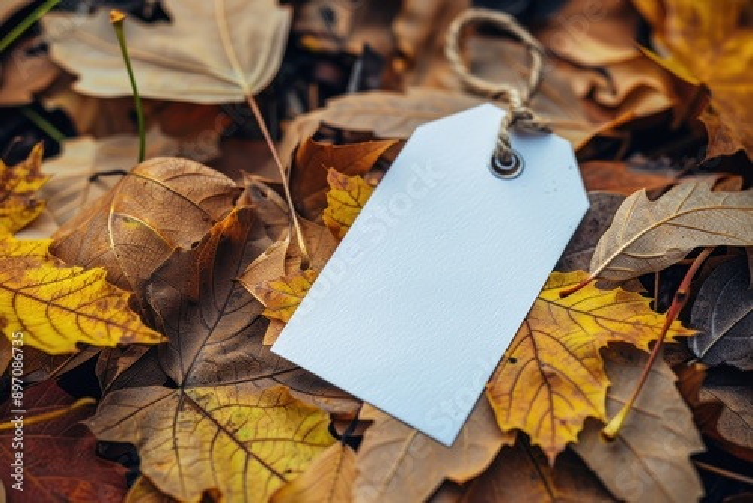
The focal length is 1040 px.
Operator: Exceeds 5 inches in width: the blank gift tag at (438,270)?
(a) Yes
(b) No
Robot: b
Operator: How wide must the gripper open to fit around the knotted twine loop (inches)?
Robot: 0.9 inches
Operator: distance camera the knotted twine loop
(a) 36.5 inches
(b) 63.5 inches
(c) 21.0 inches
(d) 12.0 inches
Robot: d
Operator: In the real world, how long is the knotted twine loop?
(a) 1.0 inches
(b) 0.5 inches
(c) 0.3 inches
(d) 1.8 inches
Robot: d
